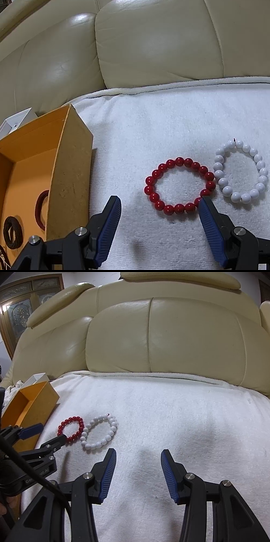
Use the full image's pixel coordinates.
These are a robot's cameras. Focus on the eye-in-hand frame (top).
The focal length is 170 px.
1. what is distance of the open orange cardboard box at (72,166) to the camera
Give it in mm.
Roughly 156 mm.
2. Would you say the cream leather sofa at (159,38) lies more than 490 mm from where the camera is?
No.
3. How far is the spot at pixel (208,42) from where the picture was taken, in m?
Roughly 0.251 m.
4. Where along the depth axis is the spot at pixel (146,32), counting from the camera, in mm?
Roughly 286 mm.
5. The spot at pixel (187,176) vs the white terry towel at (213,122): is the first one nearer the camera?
Yes.
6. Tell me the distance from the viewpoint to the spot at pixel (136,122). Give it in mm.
Roughly 242 mm.
